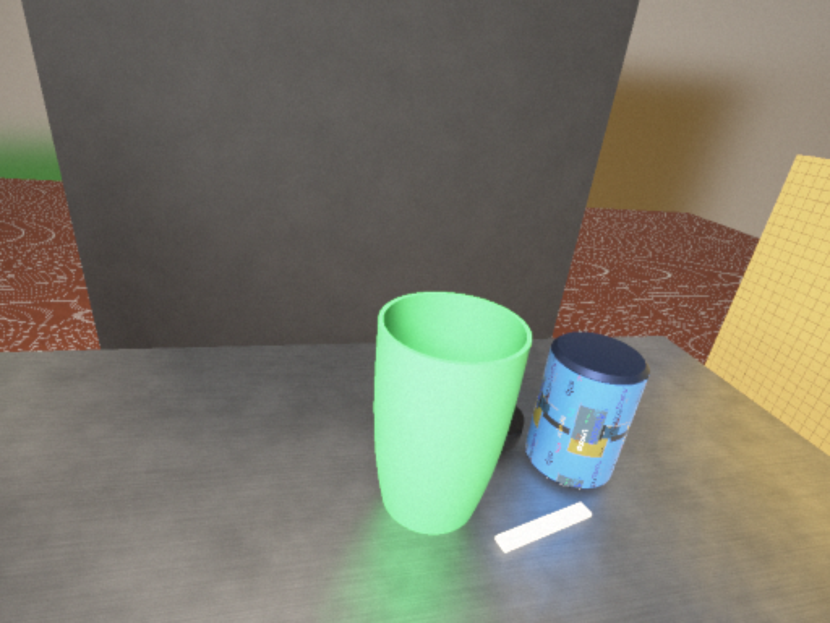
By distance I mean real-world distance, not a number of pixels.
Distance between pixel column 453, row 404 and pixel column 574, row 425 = 14 centimeters
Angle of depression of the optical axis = 26 degrees
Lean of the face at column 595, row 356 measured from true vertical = 90 degrees
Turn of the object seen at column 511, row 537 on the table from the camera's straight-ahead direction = 61 degrees
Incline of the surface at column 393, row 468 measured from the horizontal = 84 degrees
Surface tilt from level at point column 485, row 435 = 88 degrees
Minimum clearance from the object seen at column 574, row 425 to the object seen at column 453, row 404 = 5 centimeters
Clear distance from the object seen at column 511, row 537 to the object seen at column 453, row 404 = 2 centimeters
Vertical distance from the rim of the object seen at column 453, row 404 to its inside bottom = 14 centimeters
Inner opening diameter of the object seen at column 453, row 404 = 9 centimeters
